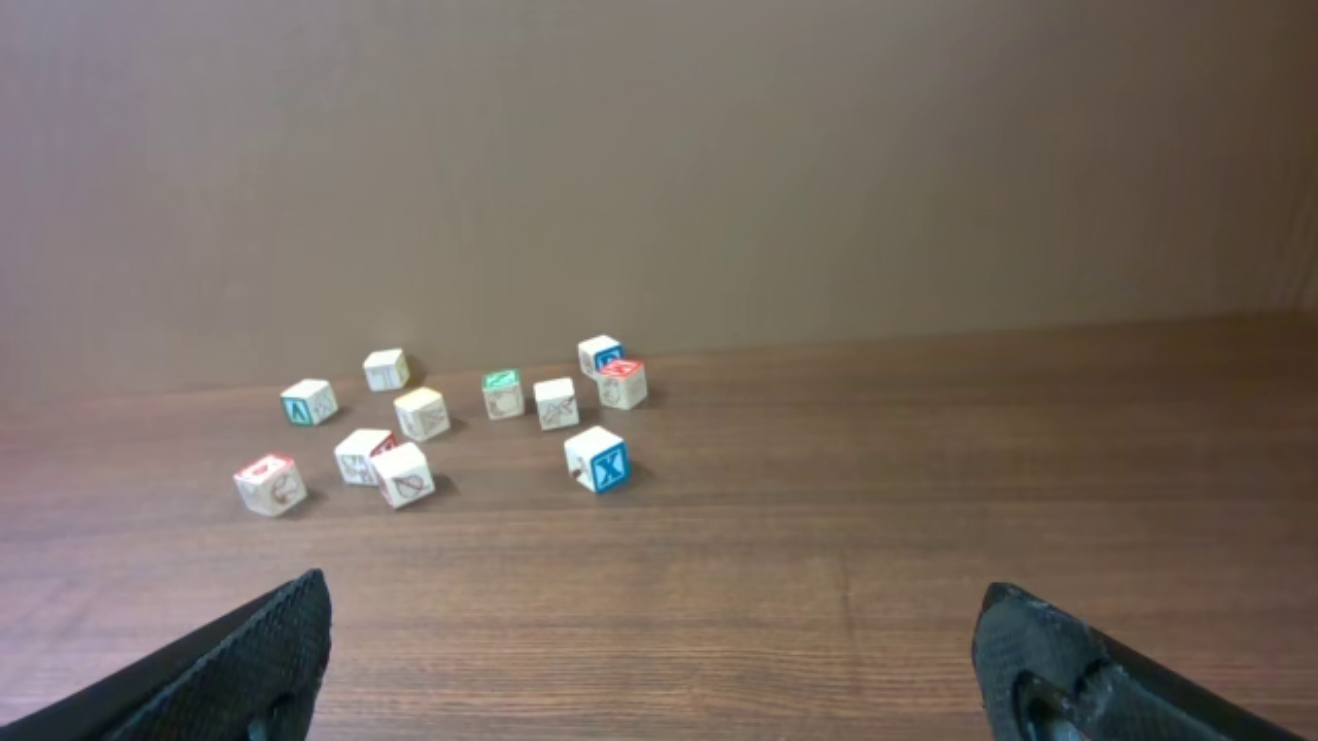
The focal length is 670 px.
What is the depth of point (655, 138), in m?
0.564
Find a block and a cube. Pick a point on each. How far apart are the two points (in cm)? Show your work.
Block: pixel (598, 449), depth ~ 44.6 cm
Cube: pixel (363, 443), depth ~ 48.8 cm
Gap in the image plane ~ 17.6 cm
Depth gap = 48.8 - 44.6 = 4.2 cm
Distance = sqrt(gap in the image plane**2 + depth gap**2) = sqrt(17.6**2 + 4.2**2) = 18.1 cm
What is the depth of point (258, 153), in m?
0.588
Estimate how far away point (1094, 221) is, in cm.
57.1
